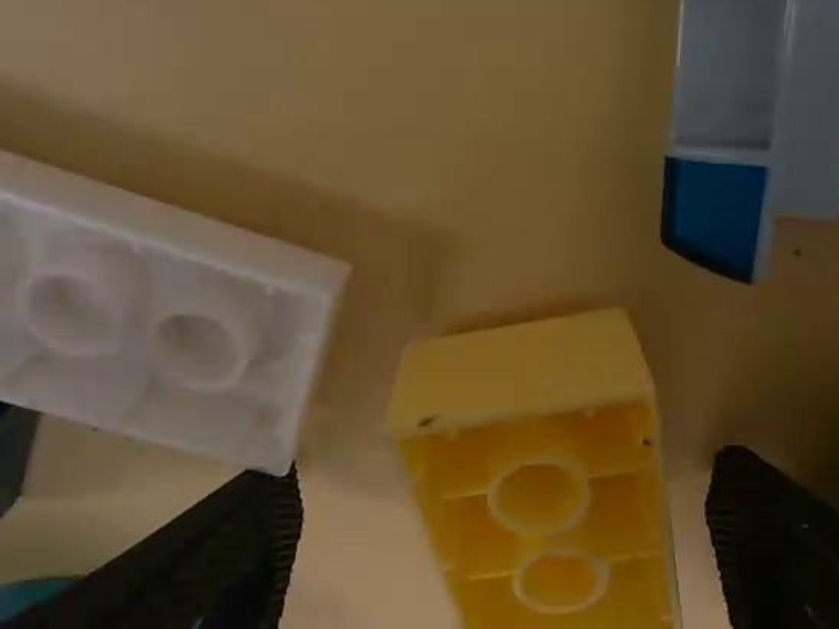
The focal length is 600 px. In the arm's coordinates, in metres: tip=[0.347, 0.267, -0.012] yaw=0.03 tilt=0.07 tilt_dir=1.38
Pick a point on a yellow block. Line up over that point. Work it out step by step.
Yellow block: at (525, 430)
Where the gripper would land: (506, 484)
Offset right in the picture ~ 0.003 m
Offset up in the picture ~ 0.021 m
Picture right, in the arm's axes = (cos(yaw), sin(yaw)) = (cos(0.03), sin(0.03)) = (1.000, 0.030)
Picture up, in the arm's axes = (-sin(yaw), cos(yaw)) = (-0.030, 1.000)
Move = offset right * picture right + offset up * picture up = 0.003 * (1.000, 0.030) + 0.021 * (-0.030, 1.000) = (0.002, 0.021) m
Target = tip + move = (0.347, 0.267) + (0.002, 0.021) = (0.349, 0.288) m
Length of the move = sqrt(0.002**2 + 0.021**2) = 0.021 m
Lined up to begin with (within 0.02 m)? 0.021 >= 0.02, so no
